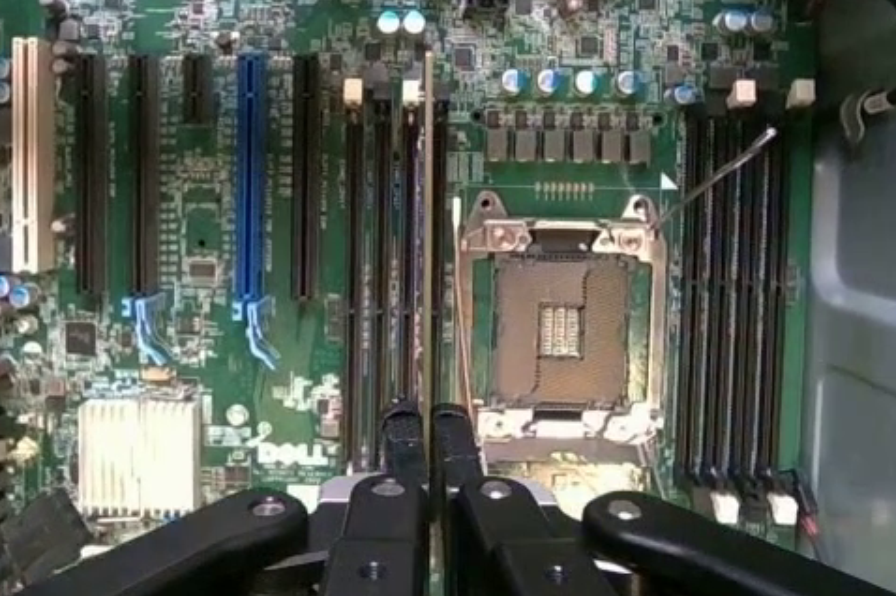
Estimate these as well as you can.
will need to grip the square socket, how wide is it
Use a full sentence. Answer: The square socket measures 4.8 cm across.
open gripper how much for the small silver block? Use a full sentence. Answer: To grasp the small silver block, the gripper must open about 4.5 cm.
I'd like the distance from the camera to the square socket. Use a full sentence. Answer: Along the camera's viewing axis, the square socket is 27.4 cm out.
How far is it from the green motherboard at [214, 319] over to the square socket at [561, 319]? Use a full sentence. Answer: Taking depth into account, the green motherboard and the square socket are 13.1 cm apart.
